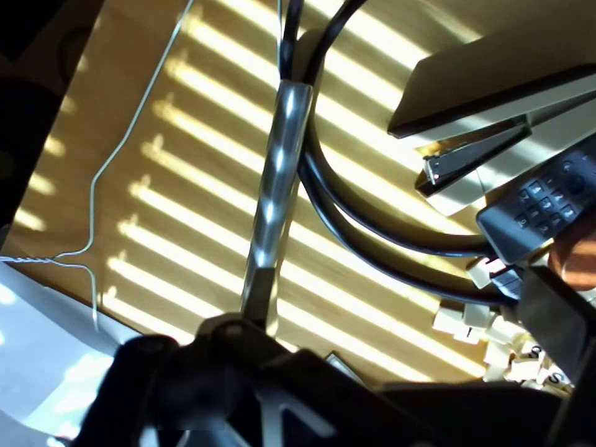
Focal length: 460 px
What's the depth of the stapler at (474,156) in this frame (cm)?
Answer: around 29.1 centimetres
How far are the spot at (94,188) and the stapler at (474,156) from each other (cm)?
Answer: around 25.7 centimetres
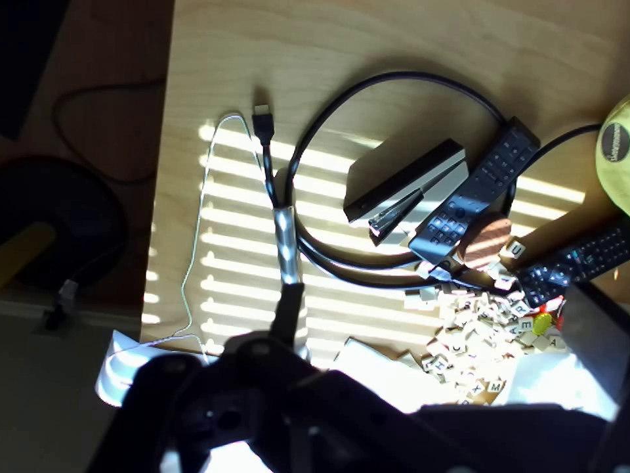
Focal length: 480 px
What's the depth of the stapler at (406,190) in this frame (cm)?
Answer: around 49.5 centimetres
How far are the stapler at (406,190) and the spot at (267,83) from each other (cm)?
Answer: around 17.6 centimetres
